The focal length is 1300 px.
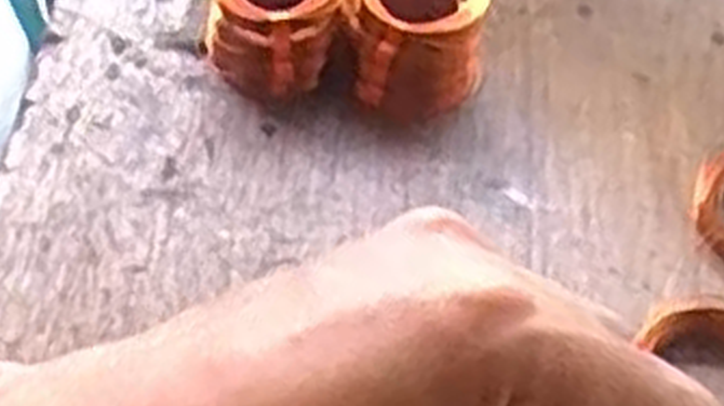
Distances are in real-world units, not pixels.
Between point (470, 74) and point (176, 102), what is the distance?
111 millimetres

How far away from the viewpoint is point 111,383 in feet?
0.824

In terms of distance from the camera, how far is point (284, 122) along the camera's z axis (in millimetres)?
483

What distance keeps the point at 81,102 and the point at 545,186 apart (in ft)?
0.570

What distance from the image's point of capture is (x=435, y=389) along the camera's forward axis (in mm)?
232

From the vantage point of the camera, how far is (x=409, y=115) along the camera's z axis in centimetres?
48.5

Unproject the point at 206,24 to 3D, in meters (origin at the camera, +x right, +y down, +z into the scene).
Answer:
(-0.060, -0.069, 0.499)

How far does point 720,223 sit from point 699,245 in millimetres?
10

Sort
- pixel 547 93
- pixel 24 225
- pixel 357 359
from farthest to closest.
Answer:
1. pixel 547 93
2. pixel 24 225
3. pixel 357 359

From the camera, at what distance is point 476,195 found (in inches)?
18.26

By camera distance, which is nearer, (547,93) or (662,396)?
(662,396)

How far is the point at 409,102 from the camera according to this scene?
1.592ft

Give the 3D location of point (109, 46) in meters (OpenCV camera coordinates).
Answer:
(-0.098, -0.061, 0.500)

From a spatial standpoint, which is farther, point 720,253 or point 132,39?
point 132,39

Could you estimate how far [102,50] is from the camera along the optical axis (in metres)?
0.498

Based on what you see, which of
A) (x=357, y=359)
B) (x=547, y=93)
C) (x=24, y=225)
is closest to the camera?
(x=357, y=359)

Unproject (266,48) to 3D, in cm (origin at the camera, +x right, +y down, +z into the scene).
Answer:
(-3.4, -5.6, 46.9)

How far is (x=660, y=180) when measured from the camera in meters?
0.473

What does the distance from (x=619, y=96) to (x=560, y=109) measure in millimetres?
25

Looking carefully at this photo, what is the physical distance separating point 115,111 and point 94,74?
0.070 ft

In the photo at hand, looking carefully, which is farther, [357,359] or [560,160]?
[560,160]

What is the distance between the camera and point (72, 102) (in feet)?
1.584

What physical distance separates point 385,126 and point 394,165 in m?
0.021
